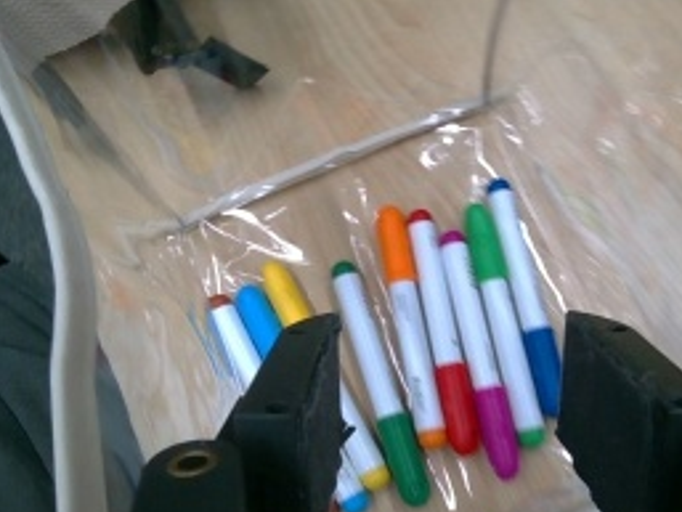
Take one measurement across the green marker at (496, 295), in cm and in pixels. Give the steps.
Physical size ≈ 13.1 cm
Endpoints: (473, 204), (535, 443)
Size in pixels = sqrt((535 - 473)^2 + (443 - 204)^2) = 247 px
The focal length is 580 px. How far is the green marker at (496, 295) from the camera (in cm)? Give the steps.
Distance = focal length * physical size / size in pixels = 580 * 13.1 / 247 = 30.8 cm
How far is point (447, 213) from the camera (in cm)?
33.4
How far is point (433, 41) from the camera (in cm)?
36.5
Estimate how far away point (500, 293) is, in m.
0.304
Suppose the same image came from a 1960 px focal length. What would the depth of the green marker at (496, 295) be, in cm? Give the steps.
Distance = focal length * physical size / size in pixels = 1960 * 13.1 / 247 = 104.0 cm
